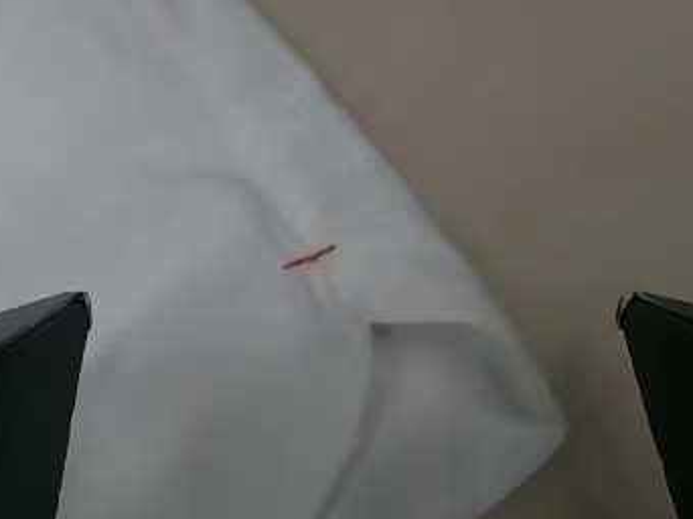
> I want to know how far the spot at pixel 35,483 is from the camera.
It's about 8 centimeters away.
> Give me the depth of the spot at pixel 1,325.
Depth: 8 centimeters.
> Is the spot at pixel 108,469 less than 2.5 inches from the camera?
no
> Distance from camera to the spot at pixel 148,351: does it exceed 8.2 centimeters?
yes
